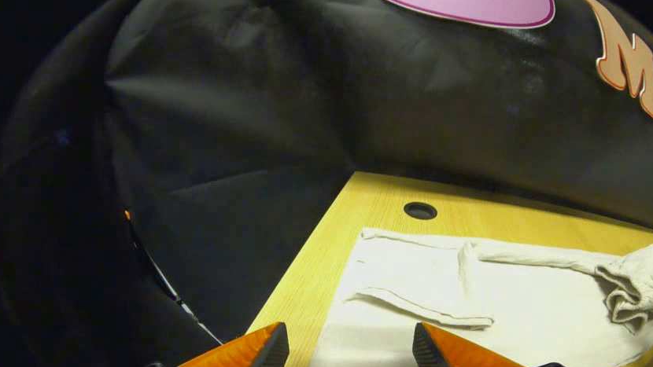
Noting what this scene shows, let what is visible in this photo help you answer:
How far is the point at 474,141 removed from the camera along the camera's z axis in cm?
34.3

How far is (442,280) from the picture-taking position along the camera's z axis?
0.703ft

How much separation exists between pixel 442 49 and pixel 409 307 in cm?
36.7

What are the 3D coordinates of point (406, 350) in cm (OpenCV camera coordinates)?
(6.1, 14.8, 15.0)

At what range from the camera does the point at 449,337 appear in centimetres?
9.5

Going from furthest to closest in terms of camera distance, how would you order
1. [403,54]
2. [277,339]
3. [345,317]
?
[403,54] → [345,317] → [277,339]

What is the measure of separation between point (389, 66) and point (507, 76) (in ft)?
0.57

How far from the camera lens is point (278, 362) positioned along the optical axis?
0.331 feet

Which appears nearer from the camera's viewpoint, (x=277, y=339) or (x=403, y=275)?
(x=277, y=339)

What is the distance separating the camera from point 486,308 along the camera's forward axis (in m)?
0.17

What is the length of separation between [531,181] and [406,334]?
0.37 m

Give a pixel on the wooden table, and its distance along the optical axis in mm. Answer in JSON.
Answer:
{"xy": [356, 226], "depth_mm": 321}

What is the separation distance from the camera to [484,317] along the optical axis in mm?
158

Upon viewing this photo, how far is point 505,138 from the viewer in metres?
0.32

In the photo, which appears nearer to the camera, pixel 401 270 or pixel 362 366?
pixel 362 366

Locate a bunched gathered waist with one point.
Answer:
[639,289]

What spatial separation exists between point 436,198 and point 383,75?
236mm

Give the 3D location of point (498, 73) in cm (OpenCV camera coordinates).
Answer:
(23.2, -19.4, 26.6)

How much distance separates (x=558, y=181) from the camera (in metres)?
0.31
